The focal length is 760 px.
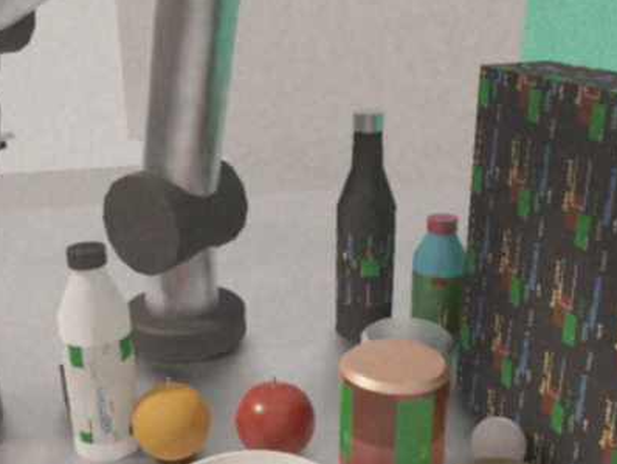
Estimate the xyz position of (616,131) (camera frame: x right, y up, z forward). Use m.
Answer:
(0.177, 0.058, 0.466)

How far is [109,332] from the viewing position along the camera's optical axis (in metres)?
0.560

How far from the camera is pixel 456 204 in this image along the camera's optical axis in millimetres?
1275

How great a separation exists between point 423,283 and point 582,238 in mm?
272

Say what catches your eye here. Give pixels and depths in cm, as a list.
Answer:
- can (392, 429): 49.6 cm
- box (600, 273): 48.9 cm

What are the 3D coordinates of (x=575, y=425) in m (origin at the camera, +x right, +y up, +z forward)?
(0.179, -0.131, 0.525)

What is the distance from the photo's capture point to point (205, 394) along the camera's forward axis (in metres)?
0.689

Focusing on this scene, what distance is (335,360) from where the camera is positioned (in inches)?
29.68

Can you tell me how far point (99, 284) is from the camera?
1.832ft

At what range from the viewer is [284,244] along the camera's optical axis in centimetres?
109.1

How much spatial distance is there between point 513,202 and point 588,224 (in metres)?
0.087

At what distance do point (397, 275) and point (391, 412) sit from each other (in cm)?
48.9

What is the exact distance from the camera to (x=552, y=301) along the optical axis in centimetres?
54.0

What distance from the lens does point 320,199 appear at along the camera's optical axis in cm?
131.3
